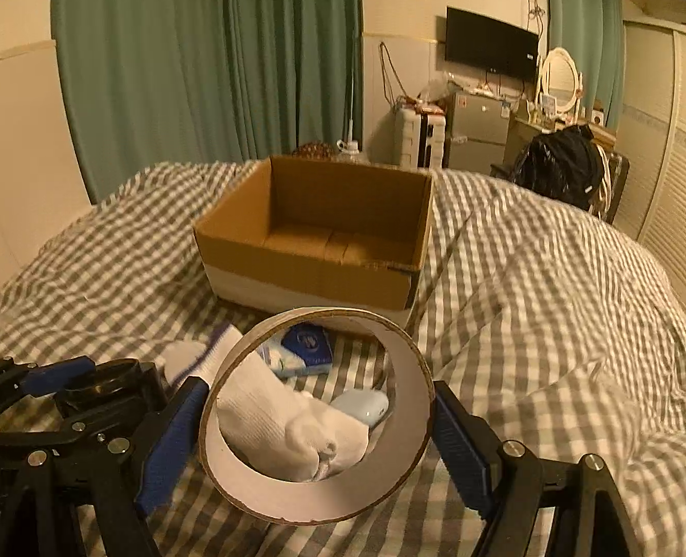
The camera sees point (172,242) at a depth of three hundred ninety-four millimetres.
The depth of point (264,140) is two thousand two hundred nine millimetres.
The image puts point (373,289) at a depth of two hundred sixty-nine millimetres.
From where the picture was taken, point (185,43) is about one thousand one hundred seventy-nine millimetres away.
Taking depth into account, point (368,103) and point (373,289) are two thousand one hundred ninety-seven millimetres apart.
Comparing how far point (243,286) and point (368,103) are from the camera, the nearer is point (243,286).
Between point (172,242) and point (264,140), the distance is two thousand one hundred ten millimetres.
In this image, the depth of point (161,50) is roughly nine hundred eighty-seven millimetres.
